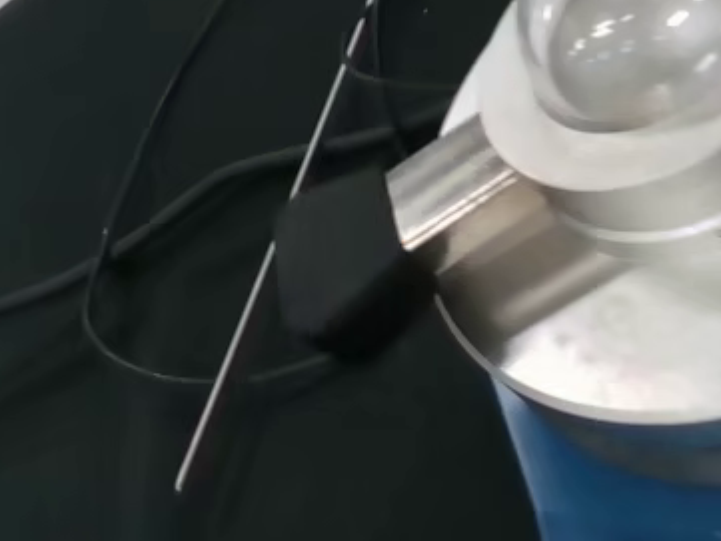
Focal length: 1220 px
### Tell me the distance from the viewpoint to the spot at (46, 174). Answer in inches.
23.0 in

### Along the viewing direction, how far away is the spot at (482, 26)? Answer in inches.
17.6 in

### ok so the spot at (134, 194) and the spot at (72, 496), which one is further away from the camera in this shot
the spot at (134, 194)

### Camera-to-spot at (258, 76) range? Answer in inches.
20.5 in

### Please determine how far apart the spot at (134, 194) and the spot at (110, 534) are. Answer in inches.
6.3 in

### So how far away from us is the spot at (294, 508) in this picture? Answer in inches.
15.1 in

